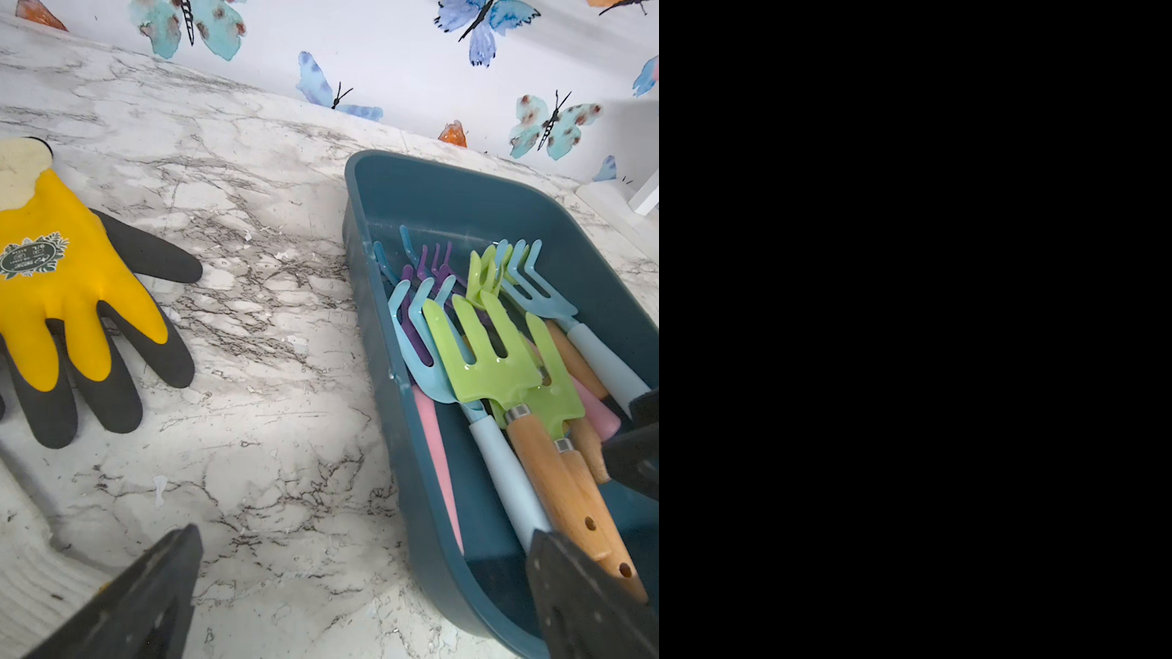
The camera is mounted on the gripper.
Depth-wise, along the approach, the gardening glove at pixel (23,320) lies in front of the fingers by 0.119 m.
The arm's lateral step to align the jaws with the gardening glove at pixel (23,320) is 0.183 m left.
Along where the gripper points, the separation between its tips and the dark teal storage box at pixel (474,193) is 0.342 m.
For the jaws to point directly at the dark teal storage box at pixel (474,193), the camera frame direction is up.
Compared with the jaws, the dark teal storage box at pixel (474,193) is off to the right.
